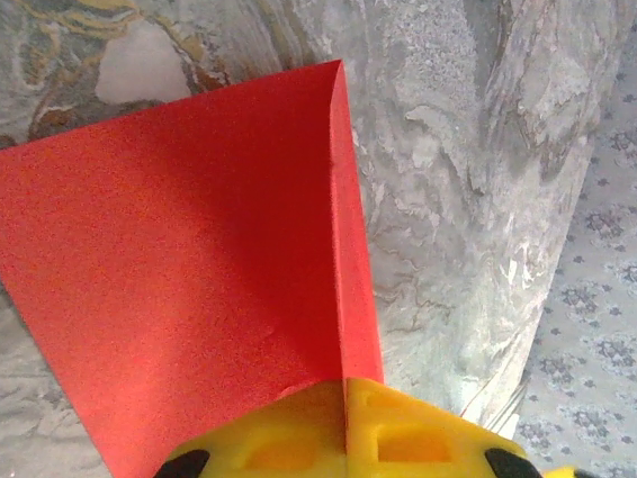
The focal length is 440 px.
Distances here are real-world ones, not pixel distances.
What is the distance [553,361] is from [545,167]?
422mm

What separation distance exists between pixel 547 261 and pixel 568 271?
6.96 inches

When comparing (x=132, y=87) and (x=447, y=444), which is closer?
(x=447, y=444)

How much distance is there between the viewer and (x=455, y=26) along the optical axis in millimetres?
185

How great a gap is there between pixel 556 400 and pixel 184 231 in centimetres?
73.4

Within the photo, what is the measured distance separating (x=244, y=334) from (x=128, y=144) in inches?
2.58

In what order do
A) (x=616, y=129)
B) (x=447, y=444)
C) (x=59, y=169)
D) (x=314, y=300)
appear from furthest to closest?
(x=616, y=129) > (x=314, y=300) > (x=59, y=169) > (x=447, y=444)

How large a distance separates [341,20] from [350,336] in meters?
0.118

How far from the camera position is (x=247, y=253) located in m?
0.125

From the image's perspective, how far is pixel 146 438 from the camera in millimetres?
120

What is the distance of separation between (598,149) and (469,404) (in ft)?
1.396

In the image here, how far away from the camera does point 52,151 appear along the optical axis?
0.273 ft

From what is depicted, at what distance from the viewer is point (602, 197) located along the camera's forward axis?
0.604 m

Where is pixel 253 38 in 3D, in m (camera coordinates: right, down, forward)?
(-0.016, -0.050, 0.111)

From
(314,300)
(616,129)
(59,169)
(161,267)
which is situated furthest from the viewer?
(616,129)

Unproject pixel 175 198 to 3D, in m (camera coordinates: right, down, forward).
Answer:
(-0.033, -0.009, 0.105)

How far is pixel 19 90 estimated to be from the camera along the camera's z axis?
0.078 m

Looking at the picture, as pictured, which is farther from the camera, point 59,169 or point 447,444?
point 59,169

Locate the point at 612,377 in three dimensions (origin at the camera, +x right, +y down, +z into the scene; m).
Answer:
(0.427, 0.201, 0.616)

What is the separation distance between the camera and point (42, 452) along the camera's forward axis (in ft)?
0.329

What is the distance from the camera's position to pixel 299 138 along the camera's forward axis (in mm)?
124

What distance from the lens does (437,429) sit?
0.224 feet
